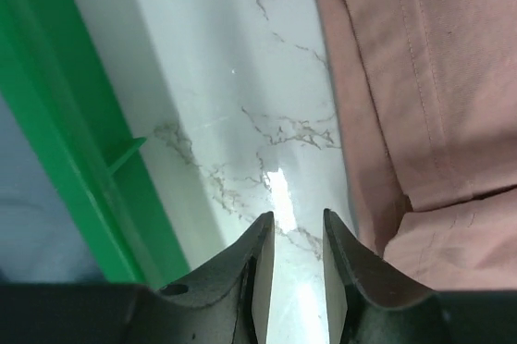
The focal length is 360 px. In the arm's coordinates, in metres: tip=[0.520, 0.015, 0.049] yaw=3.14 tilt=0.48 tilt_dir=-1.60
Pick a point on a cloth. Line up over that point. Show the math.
Cloth: pixel (461, 52)
Where the gripper would land: (297, 188)
Offset right in the image: about 0.070 m
Offset up in the image: about 0.062 m
Image right, in the arm's axes = (cos(yaw), sin(yaw)) = (cos(3.14), sin(3.14)) = (-1.000, 0.002)
Image up, in the arm's axes = (-sin(yaw), cos(yaw)) = (-0.002, -1.000)
Move = offset right * image right + offset up * image up = 0.070 * (-1.000, 0.002) + 0.062 * (-0.002, -1.000) = (-0.070, -0.062) m
Goal = tip + move = (0.520, 0.015) + (-0.070, -0.062) = (0.450, -0.047) m
Distance to move = sqrt((-0.070)^2 + (-0.062)^2) = 0.094 m
Lined up before the move (within 0.02 m)? 0.094 >= 0.02, so no
